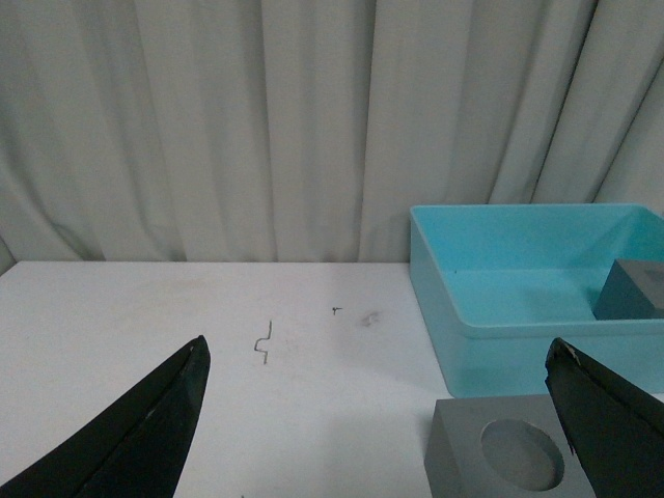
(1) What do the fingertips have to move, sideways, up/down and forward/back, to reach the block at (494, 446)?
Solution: right by 10.0cm, then down by 17.9cm, then forward by 9.6cm
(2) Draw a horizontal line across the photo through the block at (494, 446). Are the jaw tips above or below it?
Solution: above
